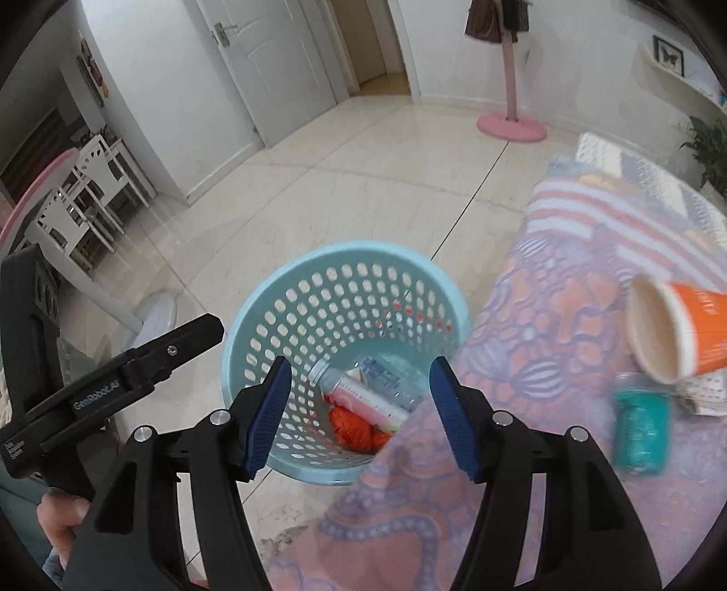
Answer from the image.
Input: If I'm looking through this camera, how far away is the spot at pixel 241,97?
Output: approx. 139.3cm
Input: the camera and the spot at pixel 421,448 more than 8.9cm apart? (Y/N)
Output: Y
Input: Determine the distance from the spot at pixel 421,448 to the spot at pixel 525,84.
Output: approx. 171.8cm
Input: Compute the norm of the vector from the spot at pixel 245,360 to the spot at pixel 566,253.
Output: approx. 35.6cm
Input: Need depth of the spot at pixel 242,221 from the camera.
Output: approx. 115.3cm
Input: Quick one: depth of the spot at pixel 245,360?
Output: approx. 31.6cm
